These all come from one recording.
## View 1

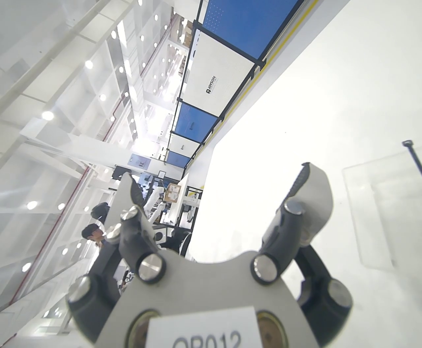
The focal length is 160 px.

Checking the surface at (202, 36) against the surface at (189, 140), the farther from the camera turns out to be the surface at (189, 140).
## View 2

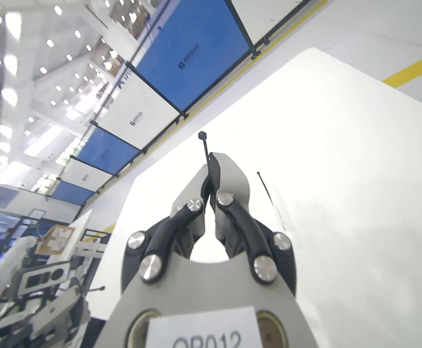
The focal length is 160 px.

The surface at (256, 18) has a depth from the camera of one hundred seventy centimetres.
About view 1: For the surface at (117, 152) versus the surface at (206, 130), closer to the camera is the surface at (206, 130).
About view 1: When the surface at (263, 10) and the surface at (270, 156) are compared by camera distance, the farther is the surface at (263, 10).
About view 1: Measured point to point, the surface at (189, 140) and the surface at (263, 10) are two hundred eighty-one centimetres apart.
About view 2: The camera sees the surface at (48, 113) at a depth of four hundred twenty-seven centimetres.
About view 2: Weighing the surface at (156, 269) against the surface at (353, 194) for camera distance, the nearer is the surface at (156, 269).
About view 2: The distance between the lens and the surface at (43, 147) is four hundred twenty-one centimetres.
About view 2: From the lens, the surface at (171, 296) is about five centimetres away.
